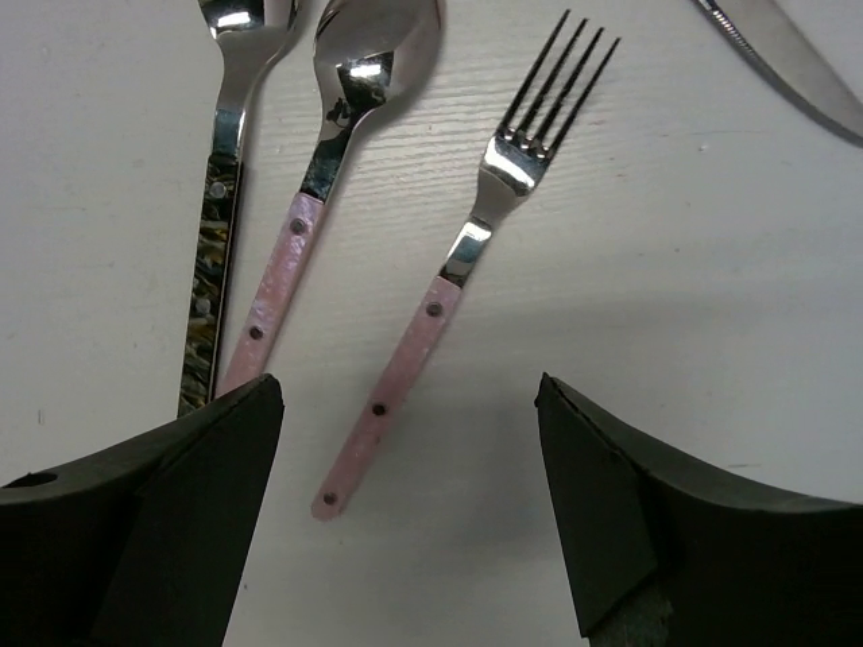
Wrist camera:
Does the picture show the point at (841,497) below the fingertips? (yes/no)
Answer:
Yes.
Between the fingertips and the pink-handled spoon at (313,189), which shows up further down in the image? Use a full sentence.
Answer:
The fingertips are further down in the image.
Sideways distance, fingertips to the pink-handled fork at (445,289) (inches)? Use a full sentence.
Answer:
The lateral shift required before the jaws line up with the pink-handled fork at (445,289) is 0.4 in to the right.
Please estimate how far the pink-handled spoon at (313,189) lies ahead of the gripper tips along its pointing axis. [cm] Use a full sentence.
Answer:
Measured along the approach axis, the fingertips are short of the pink-handled spoon at (313,189) by 8.8 cm.
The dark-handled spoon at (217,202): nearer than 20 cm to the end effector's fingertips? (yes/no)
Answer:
yes
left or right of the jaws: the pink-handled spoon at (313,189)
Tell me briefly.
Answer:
The pink-handled spoon at (313,189) lies to the gripper's left.
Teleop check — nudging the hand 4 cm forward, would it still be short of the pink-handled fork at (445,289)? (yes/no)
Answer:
yes
